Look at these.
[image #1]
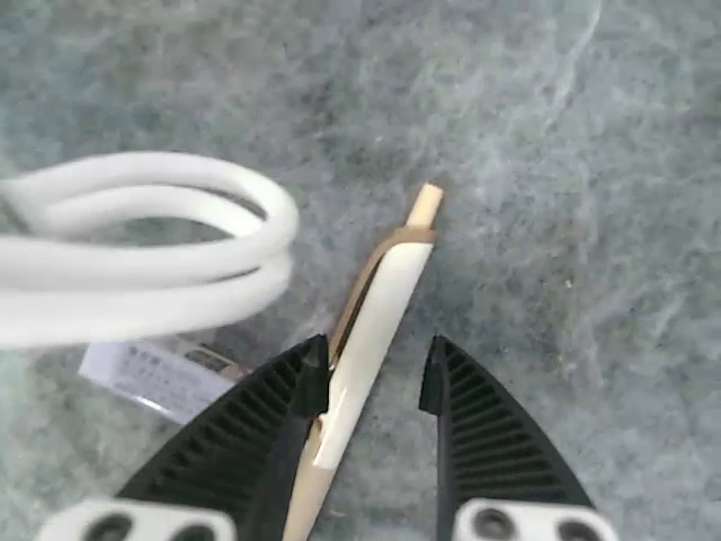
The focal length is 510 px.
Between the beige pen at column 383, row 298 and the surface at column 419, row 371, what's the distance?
2.5 cm
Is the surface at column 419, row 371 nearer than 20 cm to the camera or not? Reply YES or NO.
YES
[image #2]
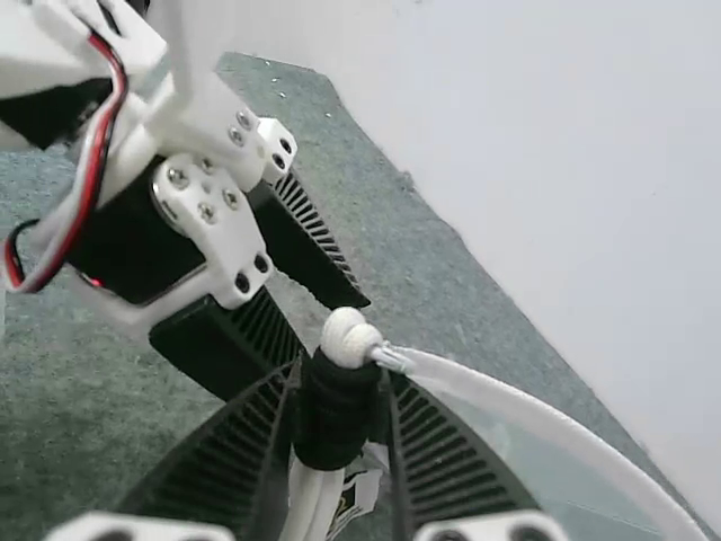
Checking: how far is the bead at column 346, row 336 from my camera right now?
12.4 cm
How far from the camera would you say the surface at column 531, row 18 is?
52.0 cm
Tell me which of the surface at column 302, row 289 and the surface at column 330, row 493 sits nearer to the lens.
the surface at column 330, row 493
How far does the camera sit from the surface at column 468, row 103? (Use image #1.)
12.7 cm
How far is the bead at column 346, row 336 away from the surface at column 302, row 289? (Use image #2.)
28.2 cm
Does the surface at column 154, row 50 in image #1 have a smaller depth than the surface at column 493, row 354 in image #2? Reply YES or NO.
YES
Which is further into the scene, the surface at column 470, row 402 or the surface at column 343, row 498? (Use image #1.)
the surface at column 343, row 498
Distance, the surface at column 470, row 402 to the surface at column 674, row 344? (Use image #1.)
6.0 cm
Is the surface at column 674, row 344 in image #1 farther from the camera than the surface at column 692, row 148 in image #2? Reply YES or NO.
NO
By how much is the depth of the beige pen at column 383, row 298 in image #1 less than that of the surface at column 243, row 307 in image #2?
2.3 cm
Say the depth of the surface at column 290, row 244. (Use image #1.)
12.7 cm
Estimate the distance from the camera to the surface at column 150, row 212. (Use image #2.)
13.3 cm
